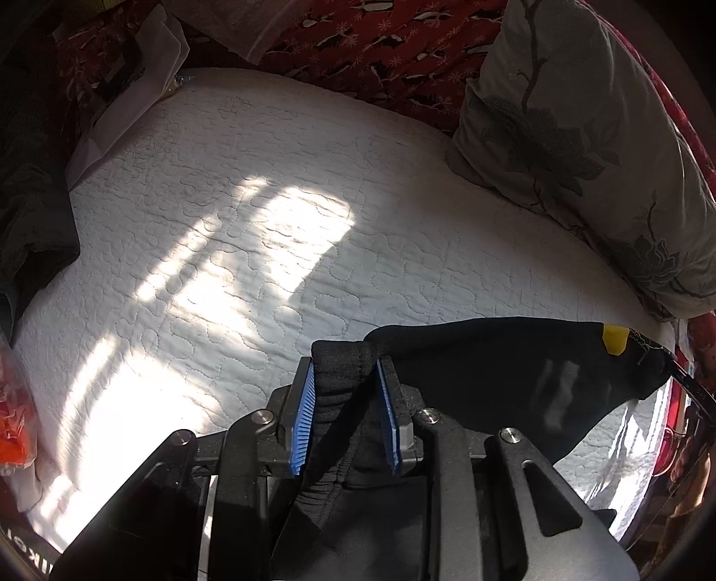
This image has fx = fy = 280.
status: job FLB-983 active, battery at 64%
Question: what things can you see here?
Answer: there's a white quilted bed surface, a grey floral pillow, black fabric held in a gripper, red penguin-patterned fabric and some dark cloth on the left.

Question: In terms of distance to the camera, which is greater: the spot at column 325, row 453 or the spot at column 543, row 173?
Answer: the spot at column 543, row 173

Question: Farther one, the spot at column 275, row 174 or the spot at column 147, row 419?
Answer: the spot at column 275, row 174

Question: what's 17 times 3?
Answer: it's 51

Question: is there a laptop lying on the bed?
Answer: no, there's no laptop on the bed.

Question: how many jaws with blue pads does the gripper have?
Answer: two jaws

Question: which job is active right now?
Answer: the active job is FLB-983.

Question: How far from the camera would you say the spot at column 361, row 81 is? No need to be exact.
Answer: 30 cm

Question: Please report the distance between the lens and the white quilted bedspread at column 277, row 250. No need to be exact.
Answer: 22 cm

